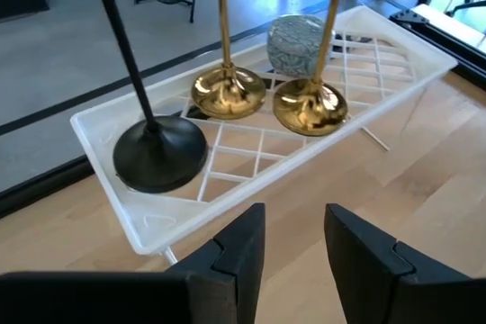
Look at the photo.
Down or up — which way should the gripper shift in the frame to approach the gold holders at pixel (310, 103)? Up
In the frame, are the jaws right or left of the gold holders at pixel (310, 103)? Left
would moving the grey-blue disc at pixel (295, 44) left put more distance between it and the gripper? Nope
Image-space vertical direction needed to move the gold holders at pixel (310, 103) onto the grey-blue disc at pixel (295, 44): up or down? Up
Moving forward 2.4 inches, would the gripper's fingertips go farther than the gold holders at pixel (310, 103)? Nope
